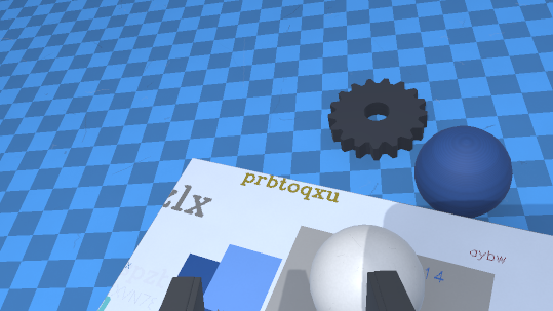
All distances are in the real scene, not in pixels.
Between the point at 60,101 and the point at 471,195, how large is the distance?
293 mm

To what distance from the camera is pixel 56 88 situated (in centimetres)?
37.9

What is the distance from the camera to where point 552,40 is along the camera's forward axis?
0.312m

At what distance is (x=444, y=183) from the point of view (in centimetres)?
22.0

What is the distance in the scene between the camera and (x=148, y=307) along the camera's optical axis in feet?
0.730

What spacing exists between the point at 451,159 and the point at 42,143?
0.875ft

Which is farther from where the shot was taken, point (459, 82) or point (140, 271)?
point (459, 82)

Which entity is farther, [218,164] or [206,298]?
[218,164]

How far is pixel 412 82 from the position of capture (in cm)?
31.2

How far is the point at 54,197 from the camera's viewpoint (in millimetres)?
307

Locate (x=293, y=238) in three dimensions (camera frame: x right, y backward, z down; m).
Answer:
(0.008, -0.231, 0.039)

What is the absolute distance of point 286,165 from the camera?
0.945 ft

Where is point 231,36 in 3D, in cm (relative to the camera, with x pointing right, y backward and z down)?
(-3.4, -38.0, -9.0)

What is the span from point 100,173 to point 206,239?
0.359 feet

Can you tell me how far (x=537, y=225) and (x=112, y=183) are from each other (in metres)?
0.235

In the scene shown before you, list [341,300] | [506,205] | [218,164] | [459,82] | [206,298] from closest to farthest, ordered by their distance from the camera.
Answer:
1. [341,300]
2. [206,298]
3. [506,205]
4. [218,164]
5. [459,82]

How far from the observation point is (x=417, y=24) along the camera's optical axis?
348 mm
